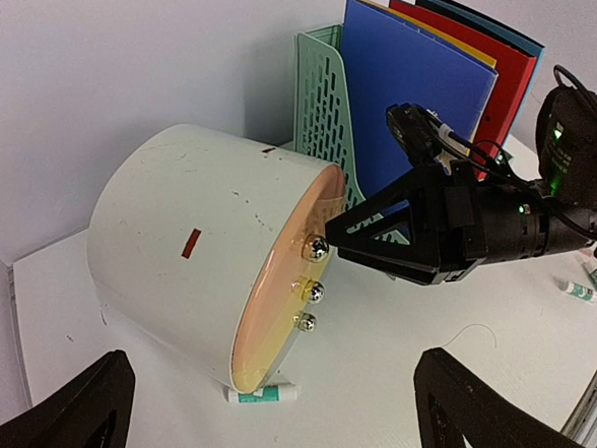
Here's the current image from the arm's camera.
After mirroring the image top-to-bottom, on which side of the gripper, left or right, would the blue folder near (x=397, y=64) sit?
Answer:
right
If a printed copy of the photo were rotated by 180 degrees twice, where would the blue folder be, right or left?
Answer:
right
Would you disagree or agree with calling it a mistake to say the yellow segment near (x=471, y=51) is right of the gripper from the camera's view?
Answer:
disagree
